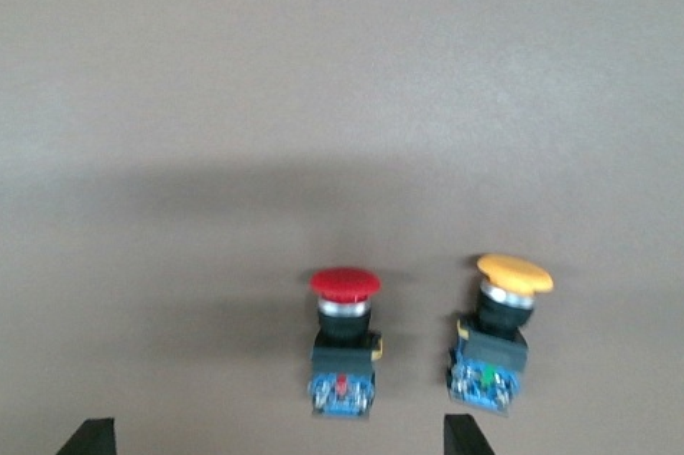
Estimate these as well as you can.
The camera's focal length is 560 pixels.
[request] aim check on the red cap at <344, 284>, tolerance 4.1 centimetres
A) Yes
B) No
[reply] A
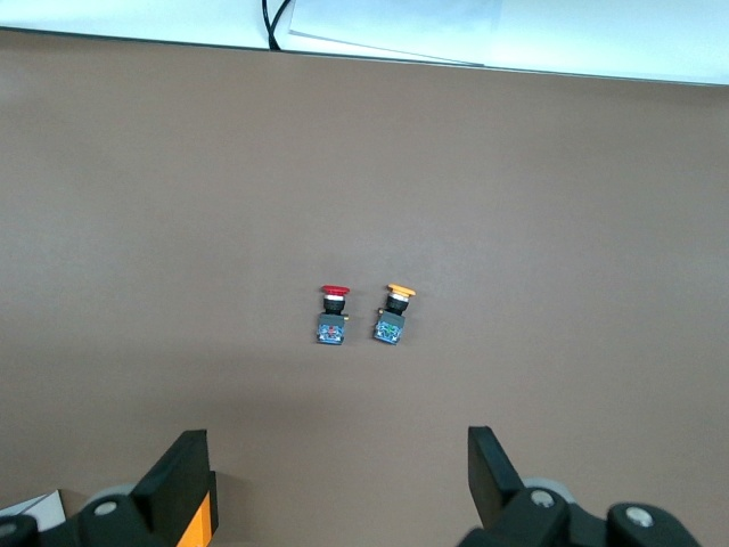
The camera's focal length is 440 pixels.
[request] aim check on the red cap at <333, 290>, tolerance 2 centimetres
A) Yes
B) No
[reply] B
